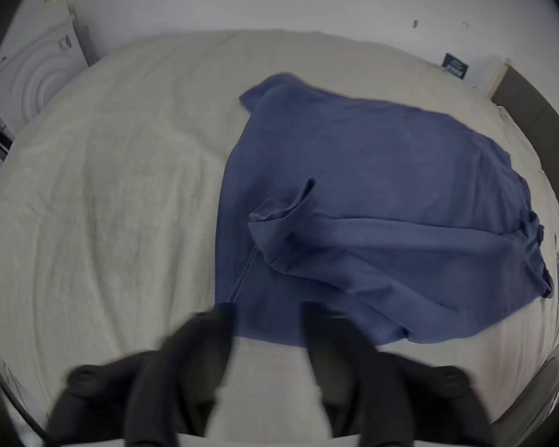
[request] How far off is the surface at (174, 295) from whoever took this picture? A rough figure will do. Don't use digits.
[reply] fourteen centimetres
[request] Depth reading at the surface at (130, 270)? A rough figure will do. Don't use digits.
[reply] fourteen centimetres
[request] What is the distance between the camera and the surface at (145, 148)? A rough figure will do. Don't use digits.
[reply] twenty centimetres
